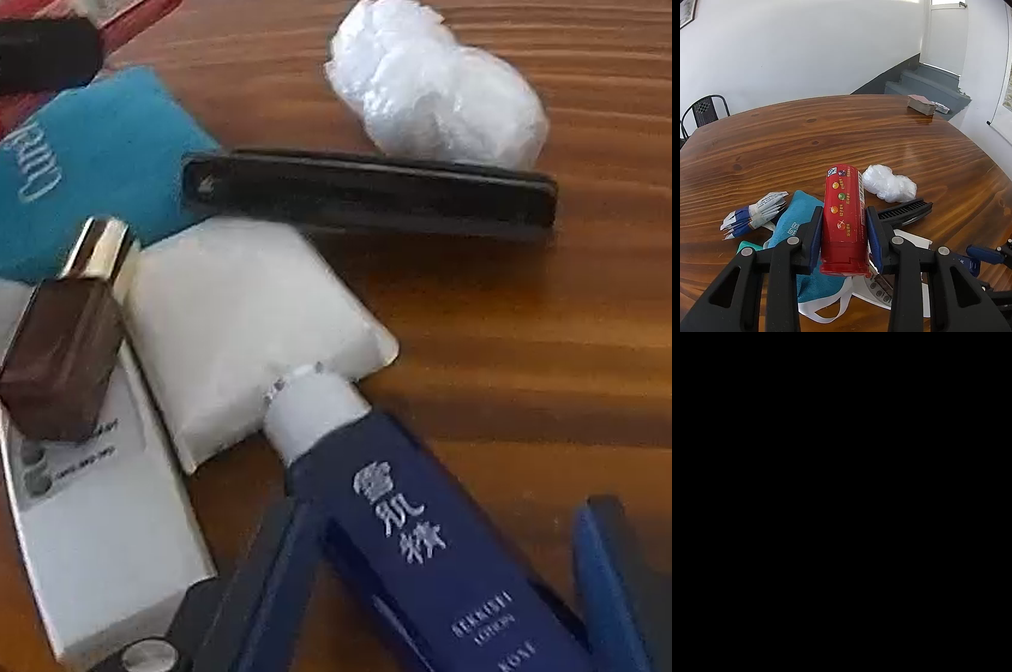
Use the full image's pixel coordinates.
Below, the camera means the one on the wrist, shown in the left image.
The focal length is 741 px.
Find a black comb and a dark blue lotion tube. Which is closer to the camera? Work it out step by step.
Black comb: at (372, 194), depth ≈ 18.5 cm
Dark blue lotion tube: at (444, 577), depth ≈ 11.7 cm
Depths: 11.7 < 18.5
Closer to the camera: dark blue lotion tube
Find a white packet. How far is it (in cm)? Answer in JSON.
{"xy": [252, 337], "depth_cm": 16.1}
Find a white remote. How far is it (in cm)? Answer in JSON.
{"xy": [108, 529], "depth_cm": 13.4}
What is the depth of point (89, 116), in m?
0.221
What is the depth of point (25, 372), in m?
0.137
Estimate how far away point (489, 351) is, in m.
0.174
